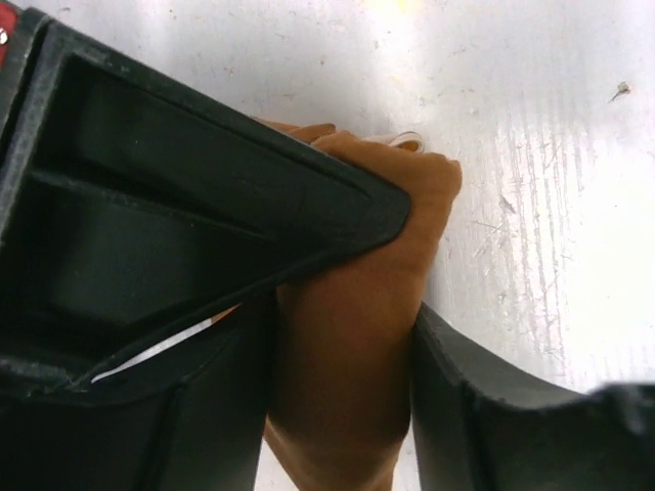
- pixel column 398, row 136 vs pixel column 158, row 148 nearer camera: pixel column 158, row 148
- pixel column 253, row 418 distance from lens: 11.5 cm
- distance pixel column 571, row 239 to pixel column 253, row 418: 11.4 cm
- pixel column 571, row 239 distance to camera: 14.2 cm
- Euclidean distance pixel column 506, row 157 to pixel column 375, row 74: 5.1 cm
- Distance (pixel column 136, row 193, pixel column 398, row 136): 8.7 cm
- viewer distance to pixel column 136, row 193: 8.8 cm
